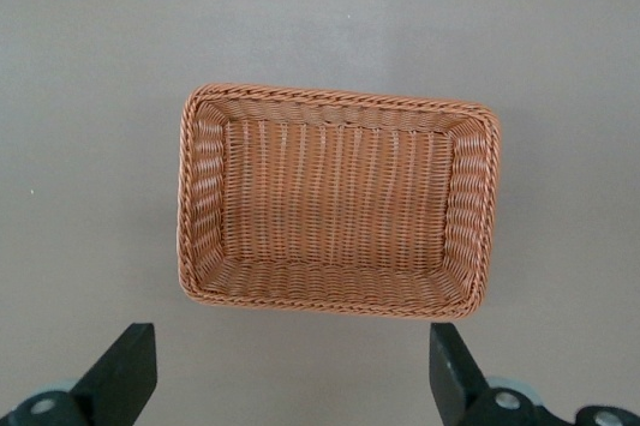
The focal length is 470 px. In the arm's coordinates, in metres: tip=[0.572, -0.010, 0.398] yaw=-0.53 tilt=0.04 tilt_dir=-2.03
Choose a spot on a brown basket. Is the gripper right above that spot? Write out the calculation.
Brown basket: at (338, 95)
Spot straight below the gripper: (313, 166)
Gap right in the image ~ 0.029 m
Gap up in the image ~ 0.083 m
Image right, in the arm's axes = (cos(yaw), sin(yaw)) = (cos(-0.53), sin(-0.53)) = (0.863, -0.506)
Image up, in the arm's axes = (-sin(yaw), cos(yaw)) = (0.506, 0.863)
Move = gap right * image right + gap up * image up = 0.029 * (0.863, -0.506) + 0.083 * (0.506, 0.863) = (0.067, 0.057) m
Goal = tip + move = (0.572, -0.010) + (0.067, 0.057) = (0.639, 0.047) m
Length of the move = sqrt(0.067**2 + 0.057**2) = 0.088 m
Lined up (within 0.02 m)? 0.088 >= 0.02, so no
